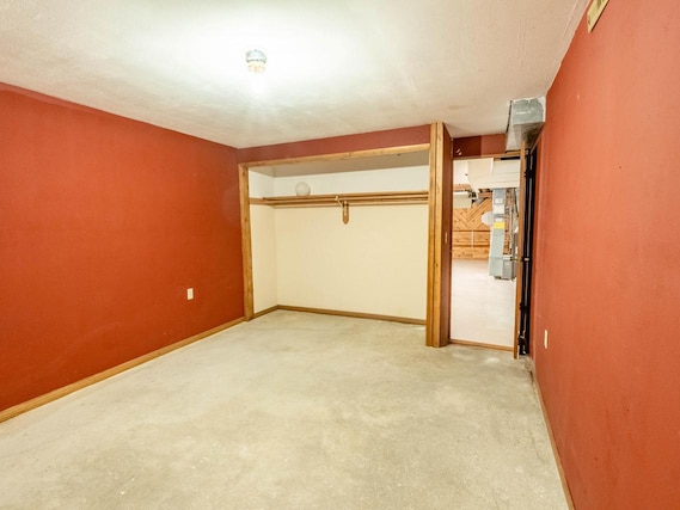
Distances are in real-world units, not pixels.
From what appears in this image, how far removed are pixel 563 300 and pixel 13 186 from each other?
353cm

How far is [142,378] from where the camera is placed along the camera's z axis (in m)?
2.91

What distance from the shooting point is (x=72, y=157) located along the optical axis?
8.68 ft

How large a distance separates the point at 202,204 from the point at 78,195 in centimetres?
129

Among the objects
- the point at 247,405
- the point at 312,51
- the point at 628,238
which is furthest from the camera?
the point at 247,405

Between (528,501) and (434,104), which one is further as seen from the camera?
(434,104)

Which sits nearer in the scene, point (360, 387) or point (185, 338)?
point (360, 387)

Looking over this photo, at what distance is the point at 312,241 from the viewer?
511 cm

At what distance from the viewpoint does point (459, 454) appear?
6.44ft

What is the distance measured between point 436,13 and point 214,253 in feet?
10.7

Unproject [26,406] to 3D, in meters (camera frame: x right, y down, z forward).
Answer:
(-2.19, 1.06, 2.38)

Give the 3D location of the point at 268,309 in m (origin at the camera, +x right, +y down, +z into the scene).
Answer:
(-1.05, 0.80, 5.09)

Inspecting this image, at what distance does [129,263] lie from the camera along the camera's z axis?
10.2 feet

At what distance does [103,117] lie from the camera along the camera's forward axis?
2.84 m

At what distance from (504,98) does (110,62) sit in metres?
2.72

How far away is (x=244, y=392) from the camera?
2662 millimetres

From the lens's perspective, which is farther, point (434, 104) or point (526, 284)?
point (526, 284)

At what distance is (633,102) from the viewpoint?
3.57 ft

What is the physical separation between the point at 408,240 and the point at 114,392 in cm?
347

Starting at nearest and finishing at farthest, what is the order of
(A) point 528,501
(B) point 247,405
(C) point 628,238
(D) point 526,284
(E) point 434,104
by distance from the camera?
1. (C) point 628,238
2. (A) point 528,501
3. (B) point 247,405
4. (E) point 434,104
5. (D) point 526,284

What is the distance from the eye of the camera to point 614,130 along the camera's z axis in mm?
1244

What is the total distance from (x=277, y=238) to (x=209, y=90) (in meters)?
2.98

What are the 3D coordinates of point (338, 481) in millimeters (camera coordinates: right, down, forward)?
(-9, 1116, 1740)
